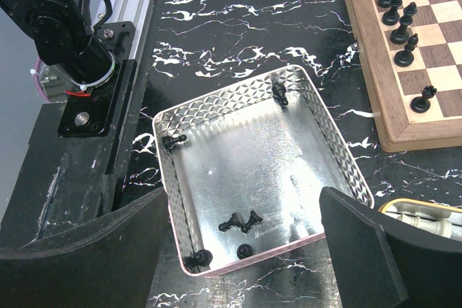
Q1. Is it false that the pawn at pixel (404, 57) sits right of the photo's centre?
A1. No

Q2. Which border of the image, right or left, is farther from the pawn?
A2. Left

